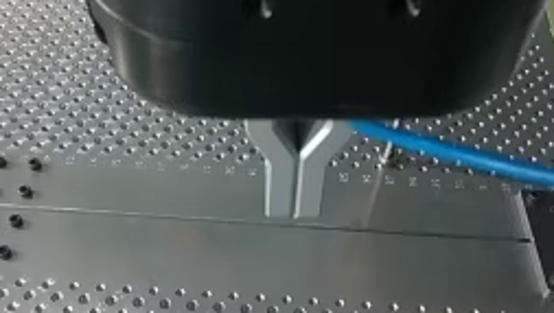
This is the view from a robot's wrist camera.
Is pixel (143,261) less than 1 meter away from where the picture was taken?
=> Yes
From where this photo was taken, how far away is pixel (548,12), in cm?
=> 76.5 centimeters
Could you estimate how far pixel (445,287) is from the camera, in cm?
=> 51.6 centimeters
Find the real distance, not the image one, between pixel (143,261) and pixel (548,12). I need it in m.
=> 0.537 meters
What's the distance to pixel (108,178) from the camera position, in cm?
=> 56.2 centimeters
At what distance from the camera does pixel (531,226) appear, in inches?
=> 21.9 inches
